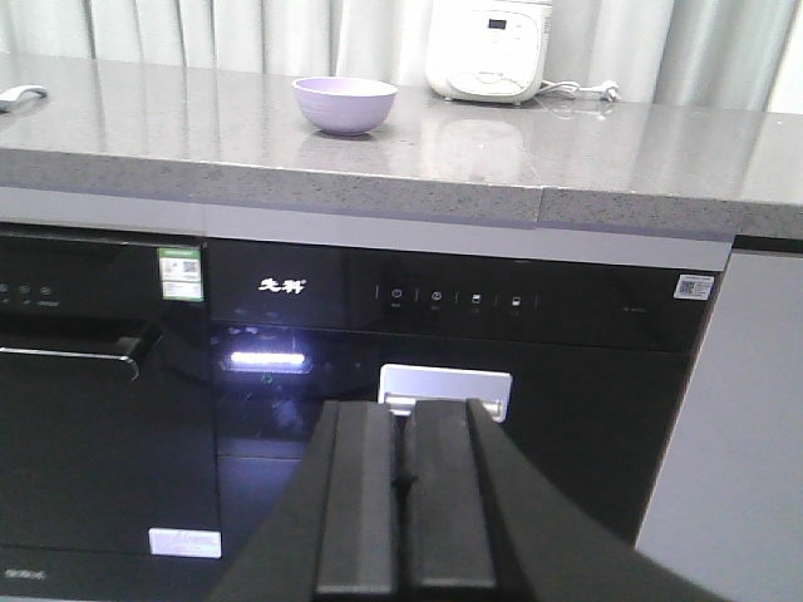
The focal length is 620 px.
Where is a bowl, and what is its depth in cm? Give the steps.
Location: (344, 105)
Endpoints: (299, 105), (390, 105)
Size in pixels = 390 − 299 = 91 px
True size ≈ 11.6 cm
Distance from the camera = focal length × true size ÷ size in pixels = 620 × 11.6 ÷ 91 = 79.0 cm
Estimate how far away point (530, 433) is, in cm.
81.9
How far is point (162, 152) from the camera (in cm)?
68.2
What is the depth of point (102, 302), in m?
0.735
